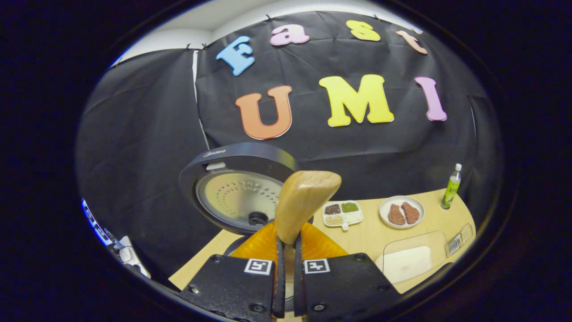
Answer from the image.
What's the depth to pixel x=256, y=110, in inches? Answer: Looks like 27.6in.
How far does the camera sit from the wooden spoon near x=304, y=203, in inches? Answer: Roughly 3.4in.
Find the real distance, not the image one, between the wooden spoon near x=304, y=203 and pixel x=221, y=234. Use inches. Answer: Looks like 24.5in.
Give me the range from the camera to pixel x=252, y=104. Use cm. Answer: It's 69.3cm away.
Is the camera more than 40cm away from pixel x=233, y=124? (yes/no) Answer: Yes.
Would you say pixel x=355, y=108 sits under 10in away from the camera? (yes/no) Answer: No.
